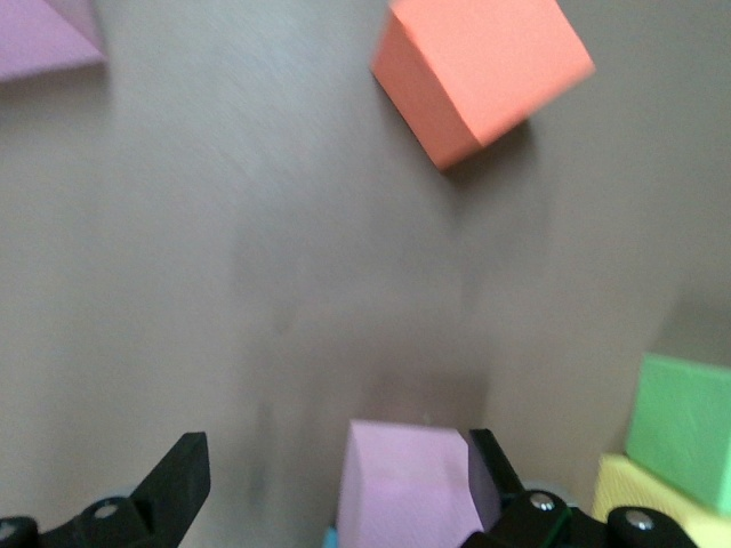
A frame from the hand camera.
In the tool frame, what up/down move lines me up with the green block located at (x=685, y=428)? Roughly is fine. 2 cm down.
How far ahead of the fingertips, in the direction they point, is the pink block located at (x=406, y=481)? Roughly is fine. 1 cm.
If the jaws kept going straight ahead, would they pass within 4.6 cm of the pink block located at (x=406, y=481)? Yes.
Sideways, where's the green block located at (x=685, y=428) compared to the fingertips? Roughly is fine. 17 cm right.
